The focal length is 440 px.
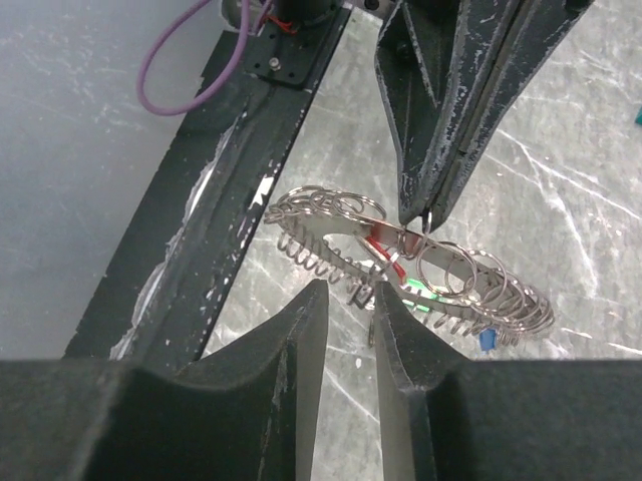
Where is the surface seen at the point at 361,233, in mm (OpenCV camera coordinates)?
(16, -3, 168)

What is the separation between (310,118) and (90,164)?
231 millimetres

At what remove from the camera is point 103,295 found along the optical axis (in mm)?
425

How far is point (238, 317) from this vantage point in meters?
0.40

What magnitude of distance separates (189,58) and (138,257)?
0.746ft

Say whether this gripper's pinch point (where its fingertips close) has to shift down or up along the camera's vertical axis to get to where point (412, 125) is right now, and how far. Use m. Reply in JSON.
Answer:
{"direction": "up", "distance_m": 0.059}

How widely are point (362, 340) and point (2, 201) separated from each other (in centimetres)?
39.3

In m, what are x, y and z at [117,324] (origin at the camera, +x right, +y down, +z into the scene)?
(-0.183, 0.076, 0.414)

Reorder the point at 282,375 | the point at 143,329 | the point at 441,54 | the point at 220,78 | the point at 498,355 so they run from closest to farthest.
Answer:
1. the point at 282,375
2. the point at 441,54
3. the point at 498,355
4. the point at 143,329
5. the point at 220,78

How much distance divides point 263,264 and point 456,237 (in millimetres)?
182

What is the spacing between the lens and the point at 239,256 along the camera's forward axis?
420mm

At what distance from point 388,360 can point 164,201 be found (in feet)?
1.32

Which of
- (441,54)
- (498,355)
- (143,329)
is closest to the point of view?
(441,54)

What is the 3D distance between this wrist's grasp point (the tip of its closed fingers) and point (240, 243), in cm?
28.7

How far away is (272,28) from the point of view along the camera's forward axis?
1.578 ft

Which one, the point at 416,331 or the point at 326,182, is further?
the point at 326,182

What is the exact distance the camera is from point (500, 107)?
12.7cm

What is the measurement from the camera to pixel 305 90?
46.2 cm

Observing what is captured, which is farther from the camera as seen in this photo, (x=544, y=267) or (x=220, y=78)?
(x=220, y=78)

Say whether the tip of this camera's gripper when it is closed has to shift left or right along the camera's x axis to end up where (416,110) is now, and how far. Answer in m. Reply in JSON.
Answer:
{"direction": "right", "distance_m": 0.025}

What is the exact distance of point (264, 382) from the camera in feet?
0.22

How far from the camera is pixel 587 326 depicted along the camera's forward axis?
0.35 metres

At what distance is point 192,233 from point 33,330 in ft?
0.55

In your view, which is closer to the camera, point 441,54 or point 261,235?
point 441,54

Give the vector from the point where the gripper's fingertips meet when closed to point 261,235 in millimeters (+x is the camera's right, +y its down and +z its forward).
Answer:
(-65, -22, 273)

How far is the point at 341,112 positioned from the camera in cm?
45.0

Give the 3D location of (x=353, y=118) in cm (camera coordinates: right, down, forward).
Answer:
(3.4, -12.5, 44.5)
